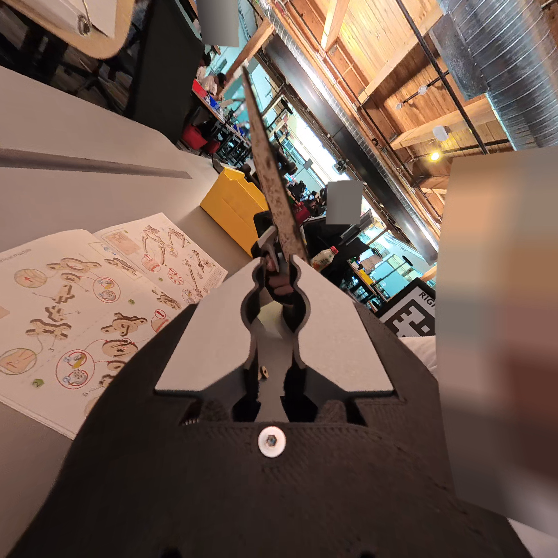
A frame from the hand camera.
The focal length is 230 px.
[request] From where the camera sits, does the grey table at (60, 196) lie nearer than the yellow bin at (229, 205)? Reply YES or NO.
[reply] YES
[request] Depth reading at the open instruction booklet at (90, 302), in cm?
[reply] 17.6 cm
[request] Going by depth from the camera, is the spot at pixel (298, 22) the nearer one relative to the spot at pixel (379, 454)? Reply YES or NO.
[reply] NO
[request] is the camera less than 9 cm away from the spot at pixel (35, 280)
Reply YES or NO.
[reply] NO
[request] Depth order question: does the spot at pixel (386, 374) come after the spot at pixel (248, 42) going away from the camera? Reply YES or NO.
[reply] NO
